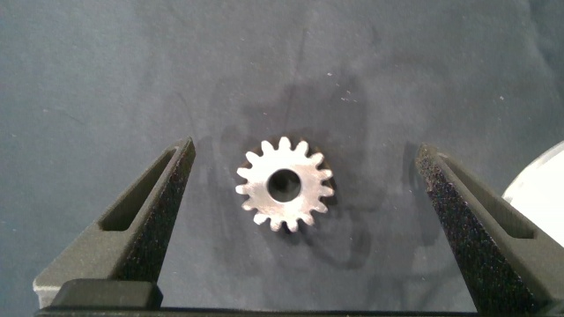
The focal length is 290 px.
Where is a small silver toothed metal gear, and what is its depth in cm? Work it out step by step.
Location: (285, 158)
Edge pixels: (283, 221), (287, 138)
Apparent size = sqrt((287 - 283)^2 + (221 - 138)^2) = 83 px
Actual size: about 4.0 cm
Distance = focal length * actual size / apparent size = 290 * 4.0 / 83 = 14.0 cm
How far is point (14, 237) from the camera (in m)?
0.16
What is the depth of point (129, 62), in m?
0.14
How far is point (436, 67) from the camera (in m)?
0.14
